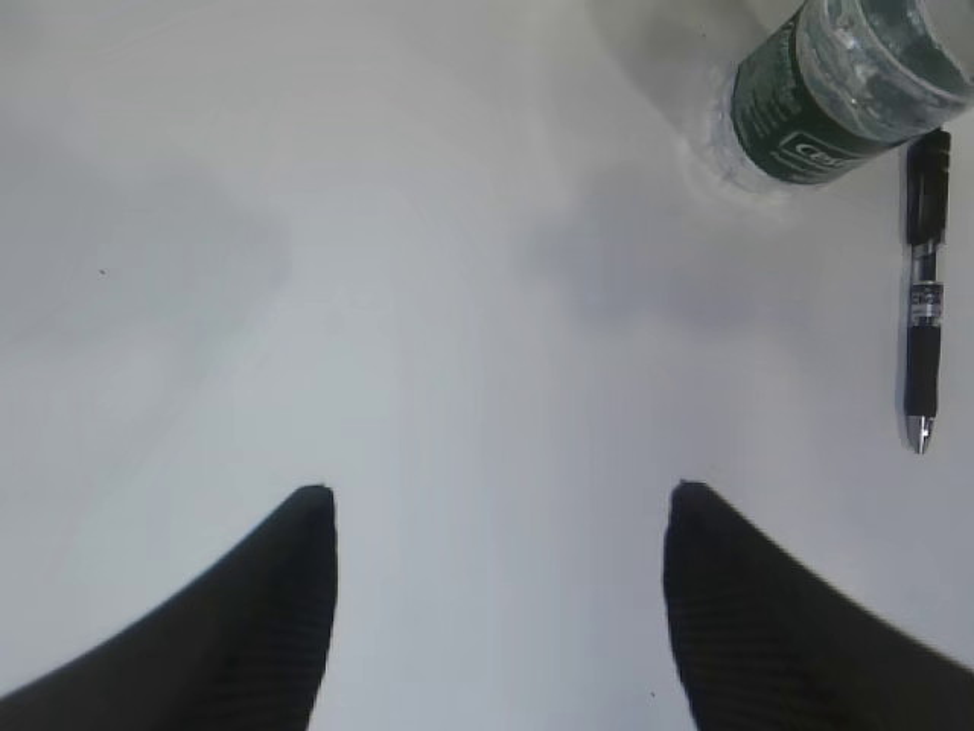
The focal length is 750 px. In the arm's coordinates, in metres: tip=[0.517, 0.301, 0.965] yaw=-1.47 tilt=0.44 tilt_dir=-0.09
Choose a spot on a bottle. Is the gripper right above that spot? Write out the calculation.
Bottle: pixel (845, 84)
Going straight down, the gripper lands at: (454, 446)
Gap right in the image ≈ 0.115 m
Gap up in the image ≈ 0.118 m
Image right, in the arm's axes = (cos(yaw), sin(yaw)) = (cos(-1.47), sin(-1.47)) = (0.101, -0.995)
Image up, in the arm's axes = (-sin(yaw), cos(yaw)) = (0.995, 0.101)
Move = gap right · image right + gap up · image up = 0.115 · (0.101, -0.995) + 0.118 · (0.995, 0.101) = (0.129, -0.103) m
New position = tip + move = (0.517, 0.301) + (0.129, -0.103) = (0.646, 0.198) m
Length of the move = √(0.129² + (-0.103)²) = 0.165 m
Lined up (within 0.02 m)? 0.165 ≥ 0.02, so no
